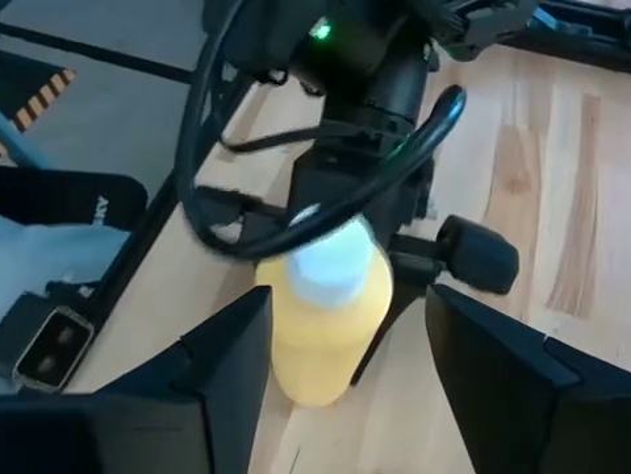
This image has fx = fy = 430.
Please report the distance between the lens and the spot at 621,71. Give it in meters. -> About 0.415 meters from the camera.
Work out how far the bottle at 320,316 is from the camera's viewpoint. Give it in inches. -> It's 5.7 inches away.
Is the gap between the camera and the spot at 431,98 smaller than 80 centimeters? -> yes
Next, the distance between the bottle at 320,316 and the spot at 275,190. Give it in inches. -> They're about 8.2 inches apart.
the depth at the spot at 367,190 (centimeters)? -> The spot at 367,190 sits about 12.5 centimeters away.
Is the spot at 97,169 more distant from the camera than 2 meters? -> no
